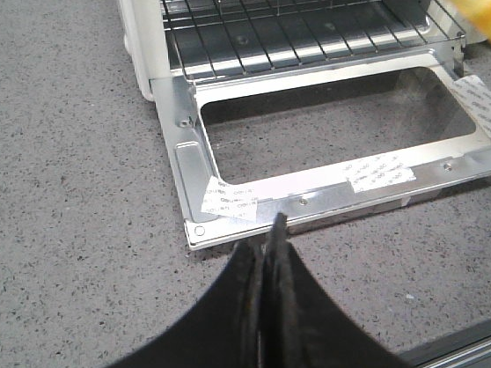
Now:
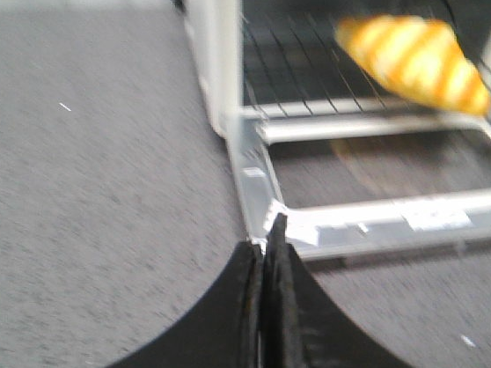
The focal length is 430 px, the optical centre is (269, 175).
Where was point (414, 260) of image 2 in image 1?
[361, 219]
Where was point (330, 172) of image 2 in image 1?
[274, 130]
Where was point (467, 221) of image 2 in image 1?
[413, 178]
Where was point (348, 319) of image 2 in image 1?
on the gripper
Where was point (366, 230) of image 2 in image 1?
[308, 197]
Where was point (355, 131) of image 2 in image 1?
[297, 83]
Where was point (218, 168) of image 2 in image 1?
[152, 136]
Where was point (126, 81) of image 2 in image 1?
[42, 38]
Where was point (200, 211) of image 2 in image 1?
[133, 188]
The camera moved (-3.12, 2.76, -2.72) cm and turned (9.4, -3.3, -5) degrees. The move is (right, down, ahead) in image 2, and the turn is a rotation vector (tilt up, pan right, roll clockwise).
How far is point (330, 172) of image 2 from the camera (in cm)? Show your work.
In image 1: (274, 130)
Lens distortion: small
Without the rotation = (274, 130) rotated by (-9.4, 3.3, 5) degrees = (300, 202)
Disparity in x = 300 − 330 = -30 px
Pixels from centre = 300 − 269 = 31 px
Depth = (focal length × move right − pixels from centre × move ahead) / disparity = (430 × (-3.12) − 31 × (-2.72)) / (-30) = (-1341.6 − (-84.32)) / (-30) = -1257.28 / (-30) = 41.9 cm
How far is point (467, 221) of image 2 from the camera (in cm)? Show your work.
In image 1: (413, 178)
Lens distortion: small
Without the rotation = (413, 178) rotated by (-9.4, 3.3, 5) degrees = (440, 264)
Disparity in y = 264 − 221 = 43 px
Pixels from centre = 264 − 175 = 89 px
Depth = (focal length × move down − pixels from centre × move ahead) / disparity = (430 × 2.76 − 89 × (-2.72)) / 43 = (1186.8 − (-242.08)) / 43 = 1428.88 / 43 = 33.2 cm
